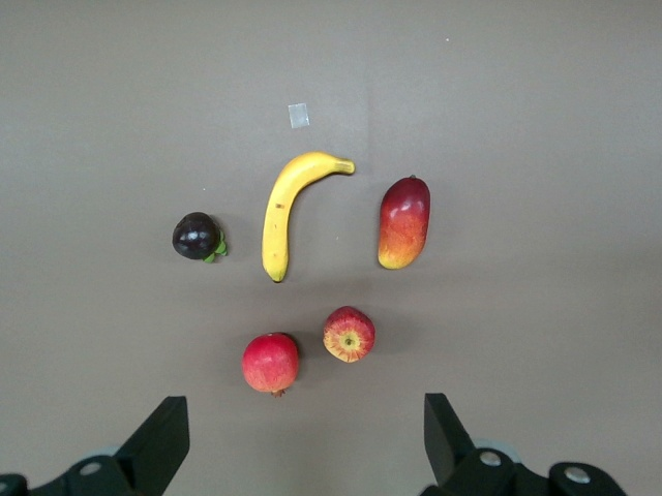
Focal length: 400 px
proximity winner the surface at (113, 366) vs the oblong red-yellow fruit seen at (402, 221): the oblong red-yellow fruit seen at (402, 221)
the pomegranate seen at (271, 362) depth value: 523 mm
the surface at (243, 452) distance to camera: 617 mm
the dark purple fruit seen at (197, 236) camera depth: 509 mm
